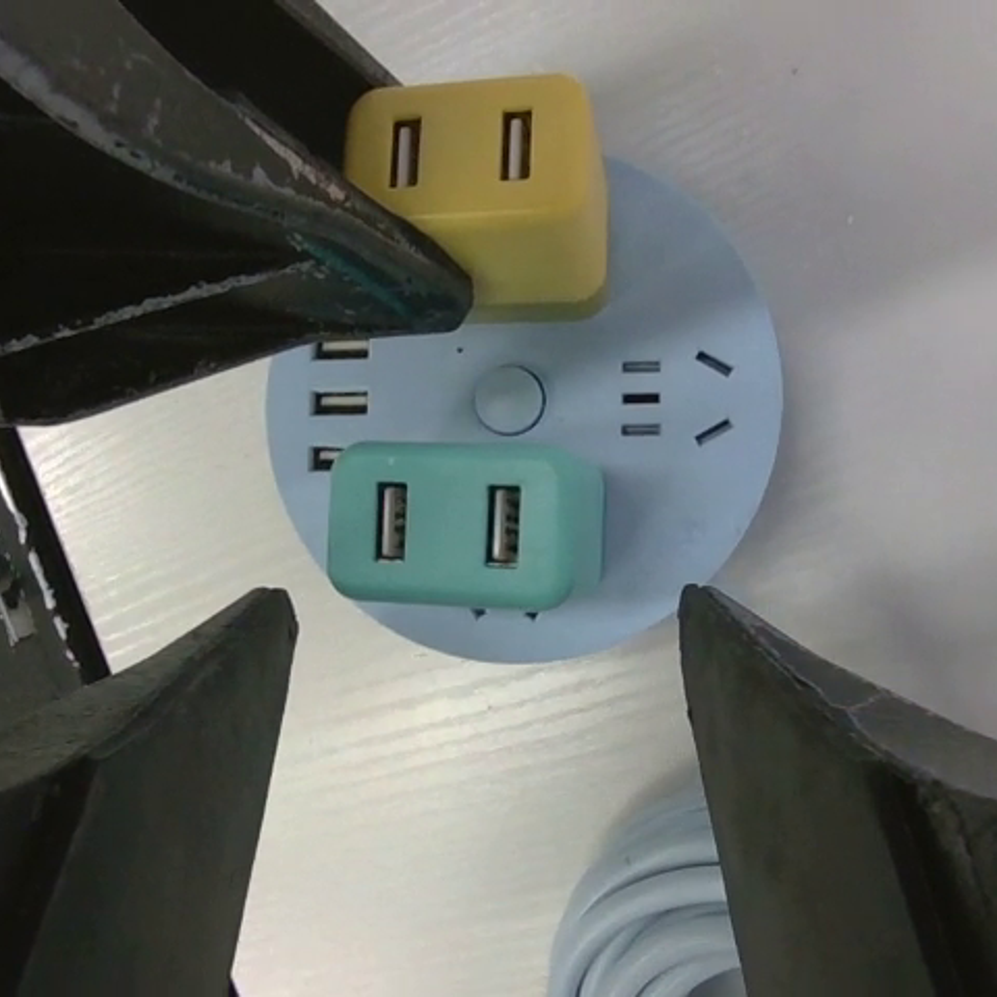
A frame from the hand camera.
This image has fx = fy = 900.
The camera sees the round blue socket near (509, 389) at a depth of 0.185 m.
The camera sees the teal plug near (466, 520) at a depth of 0.137 m.
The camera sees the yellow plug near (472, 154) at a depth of 0.140 m.
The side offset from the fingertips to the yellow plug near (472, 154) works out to 0.001 m left.
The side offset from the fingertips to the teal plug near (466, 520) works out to 0.002 m left.
